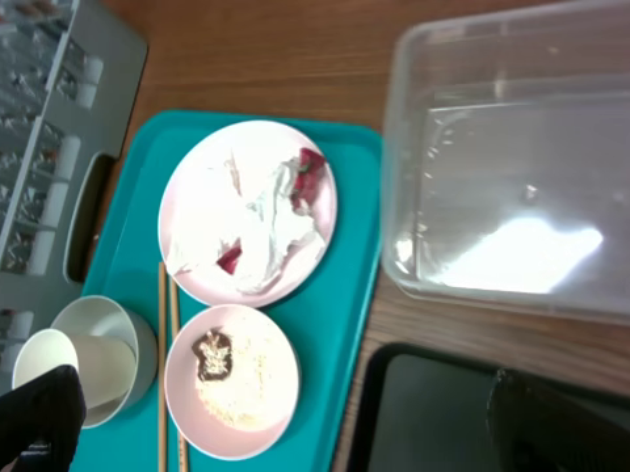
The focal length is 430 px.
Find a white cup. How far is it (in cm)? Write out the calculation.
Position in the image: (99, 354)
Edges: (19, 351), (132, 381)
Size in pixels = √((132 - 19)² + (381 - 351)²) = 117 px
True size ≈ 10.1 cm
Distance = focal length × true size / size in pixels = 430 × 10.1 / 117 = 37.1 cm
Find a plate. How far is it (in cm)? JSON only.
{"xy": [256, 139], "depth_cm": 42.4}
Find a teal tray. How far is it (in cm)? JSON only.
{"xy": [320, 315], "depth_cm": 37.7}
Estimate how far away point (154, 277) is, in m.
0.45
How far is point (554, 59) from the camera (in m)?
0.31
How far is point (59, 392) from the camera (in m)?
0.09
